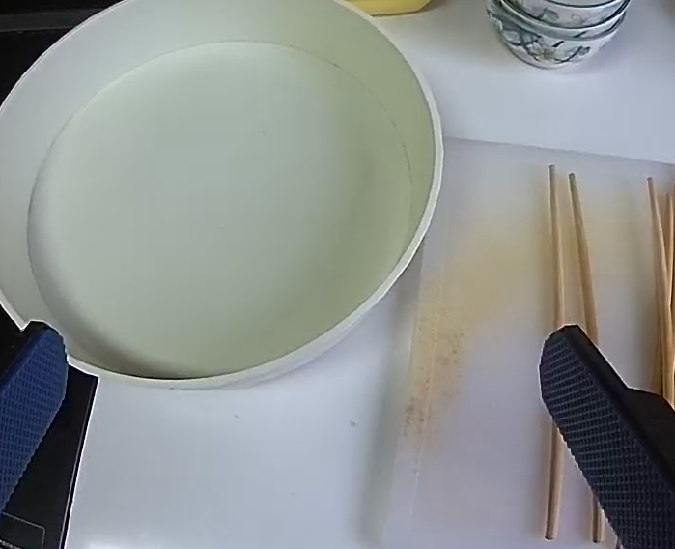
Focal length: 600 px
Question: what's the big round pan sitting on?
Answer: a white countertop

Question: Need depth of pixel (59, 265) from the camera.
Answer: approximately 0.358 m

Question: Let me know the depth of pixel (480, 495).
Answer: approximately 0.311 m

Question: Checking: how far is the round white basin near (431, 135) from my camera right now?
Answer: approximately 0.328 m

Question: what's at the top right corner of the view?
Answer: stacked patterned bowls

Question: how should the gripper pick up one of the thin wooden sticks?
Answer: Pinch it gently across its middle with the jaws closing from either side.

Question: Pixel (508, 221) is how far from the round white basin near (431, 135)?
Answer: approximately 0.086 m

